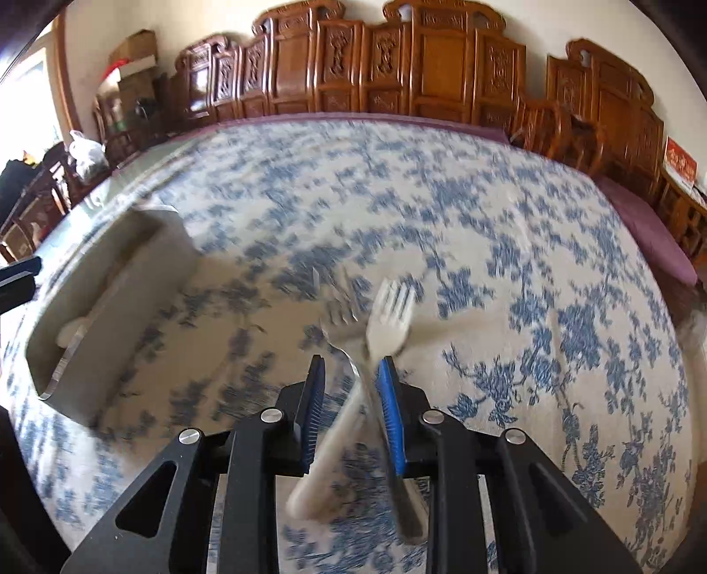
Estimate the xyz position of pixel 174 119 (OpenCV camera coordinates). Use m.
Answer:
(-1.253, -1.258, 1.300)

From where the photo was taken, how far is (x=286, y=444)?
2.68 inches

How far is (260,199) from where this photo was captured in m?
0.300

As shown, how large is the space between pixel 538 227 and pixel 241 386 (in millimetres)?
327

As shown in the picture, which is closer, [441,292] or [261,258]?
[441,292]

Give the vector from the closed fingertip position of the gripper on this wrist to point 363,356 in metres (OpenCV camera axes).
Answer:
(0.006, -0.001, 0.035)

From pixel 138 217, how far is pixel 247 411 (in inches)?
9.93

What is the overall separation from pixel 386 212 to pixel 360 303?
0.120m

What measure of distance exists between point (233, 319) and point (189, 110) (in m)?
1.905

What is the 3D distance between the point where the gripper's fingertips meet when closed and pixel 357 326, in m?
0.054

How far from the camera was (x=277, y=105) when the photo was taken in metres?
1.101

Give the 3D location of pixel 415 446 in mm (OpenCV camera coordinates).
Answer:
(18, 42, 67)

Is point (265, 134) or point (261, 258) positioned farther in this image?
point (265, 134)

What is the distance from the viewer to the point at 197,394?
15.1 cm

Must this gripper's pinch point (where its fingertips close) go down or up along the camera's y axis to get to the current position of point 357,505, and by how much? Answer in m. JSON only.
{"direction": "down", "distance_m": 0.069}

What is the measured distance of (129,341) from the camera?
0.162 metres

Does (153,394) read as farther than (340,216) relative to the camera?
No

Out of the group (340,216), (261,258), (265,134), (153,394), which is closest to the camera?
(153,394)

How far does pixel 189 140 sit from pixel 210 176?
0.411 metres

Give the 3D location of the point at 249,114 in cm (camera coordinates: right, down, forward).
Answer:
(-55.8, -100.7, 116.5)

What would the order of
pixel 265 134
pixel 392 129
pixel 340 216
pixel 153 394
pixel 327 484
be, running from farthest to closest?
1. pixel 265 134
2. pixel 392 129
3. pixel 340 216
4. pixel 153 394
5. pixel 327 484

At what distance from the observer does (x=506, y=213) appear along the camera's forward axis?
0.265m

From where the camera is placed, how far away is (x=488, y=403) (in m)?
0.140

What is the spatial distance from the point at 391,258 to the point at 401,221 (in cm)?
5.5

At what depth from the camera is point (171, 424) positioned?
0.443 ft

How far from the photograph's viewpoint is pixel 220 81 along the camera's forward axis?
107.5 centimetres

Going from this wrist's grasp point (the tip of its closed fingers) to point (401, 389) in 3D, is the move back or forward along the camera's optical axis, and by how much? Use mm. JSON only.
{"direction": "back", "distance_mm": 29}
